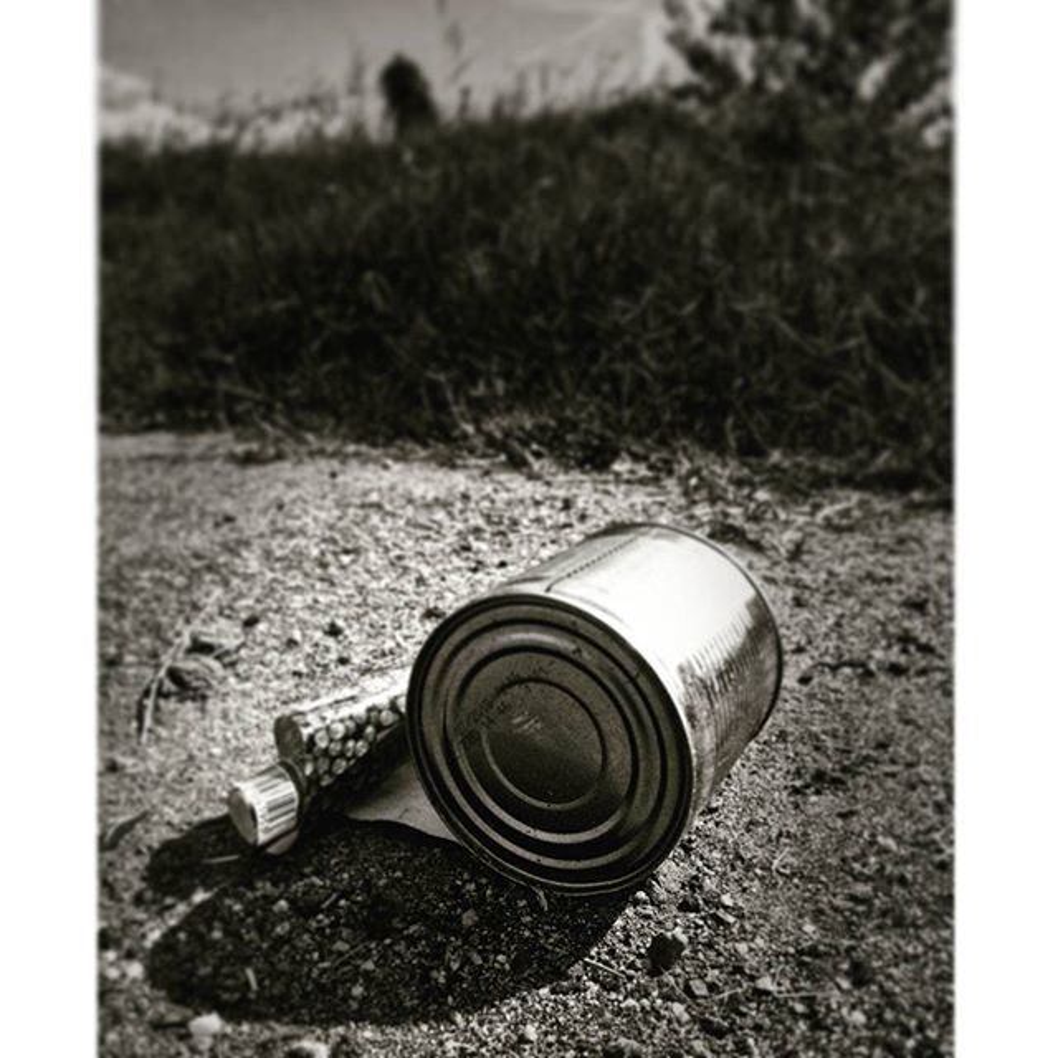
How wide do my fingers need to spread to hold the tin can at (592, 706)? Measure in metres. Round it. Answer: 0.10
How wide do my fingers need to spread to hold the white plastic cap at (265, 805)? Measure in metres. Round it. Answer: 0.03
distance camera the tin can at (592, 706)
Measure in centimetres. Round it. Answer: 59
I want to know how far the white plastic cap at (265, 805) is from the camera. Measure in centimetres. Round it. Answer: 62
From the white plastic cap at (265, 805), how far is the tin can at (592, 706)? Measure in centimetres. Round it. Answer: 12
